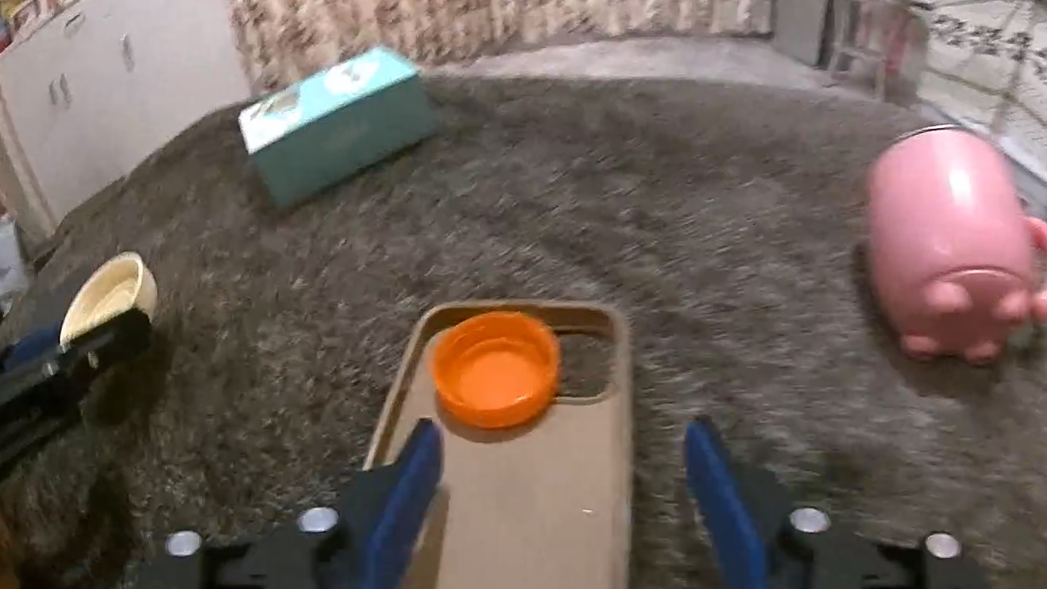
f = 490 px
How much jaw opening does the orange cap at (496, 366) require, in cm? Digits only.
4.1
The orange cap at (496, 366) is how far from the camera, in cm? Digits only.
15.7
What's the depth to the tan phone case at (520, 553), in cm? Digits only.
11.6
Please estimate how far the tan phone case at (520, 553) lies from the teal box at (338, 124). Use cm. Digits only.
23.3
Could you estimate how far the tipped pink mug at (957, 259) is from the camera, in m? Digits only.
0.125
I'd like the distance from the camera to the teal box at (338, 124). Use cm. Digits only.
24.0
